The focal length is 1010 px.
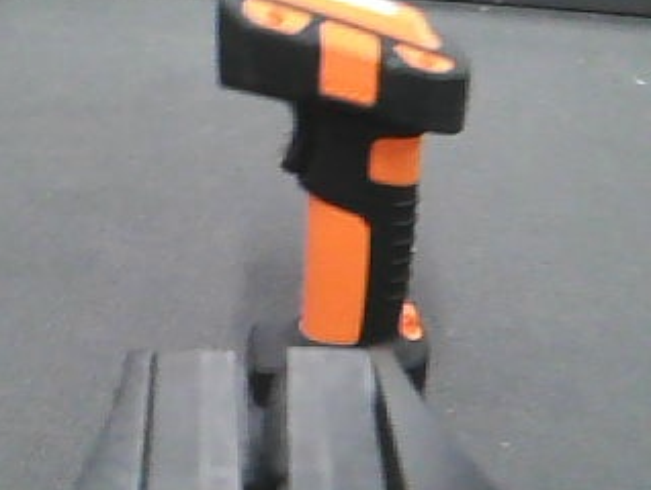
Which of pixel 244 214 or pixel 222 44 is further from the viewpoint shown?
pixel 244 214

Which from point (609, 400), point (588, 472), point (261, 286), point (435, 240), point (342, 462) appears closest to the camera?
point (342, 462)

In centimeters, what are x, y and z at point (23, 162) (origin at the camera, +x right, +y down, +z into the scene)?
(-18.9, -5.1, 62.3)

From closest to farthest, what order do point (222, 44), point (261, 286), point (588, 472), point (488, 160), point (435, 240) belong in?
point (222, 44) < point (588, 472) < point (261, 286) < point (435, 240) < point (488, 160)

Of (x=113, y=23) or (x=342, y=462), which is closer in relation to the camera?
(x=342, y=462)

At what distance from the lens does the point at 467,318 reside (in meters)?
0.512

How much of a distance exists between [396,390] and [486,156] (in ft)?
1.903

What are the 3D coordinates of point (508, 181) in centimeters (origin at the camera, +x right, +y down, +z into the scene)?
(11.6, -4.0, 64.7)

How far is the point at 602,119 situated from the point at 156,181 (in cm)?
33.5

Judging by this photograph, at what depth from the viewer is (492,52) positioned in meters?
0.853

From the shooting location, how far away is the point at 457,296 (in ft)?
1.738

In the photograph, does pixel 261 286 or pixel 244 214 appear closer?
pixel 261 286

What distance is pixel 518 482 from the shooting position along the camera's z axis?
41.7 centimetres

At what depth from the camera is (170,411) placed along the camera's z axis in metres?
0.106

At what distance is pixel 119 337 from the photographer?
47.7cm

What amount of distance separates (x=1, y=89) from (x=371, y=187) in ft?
1.385

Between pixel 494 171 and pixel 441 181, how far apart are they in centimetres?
4.2

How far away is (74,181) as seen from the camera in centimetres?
60.7

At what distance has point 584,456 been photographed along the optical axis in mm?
433

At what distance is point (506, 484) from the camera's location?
0.415 meters

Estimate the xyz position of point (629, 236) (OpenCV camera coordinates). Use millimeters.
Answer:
(174, -6, 598)

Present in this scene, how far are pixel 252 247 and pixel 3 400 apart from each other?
0.559 ft

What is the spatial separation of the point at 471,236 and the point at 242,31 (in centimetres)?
27.6
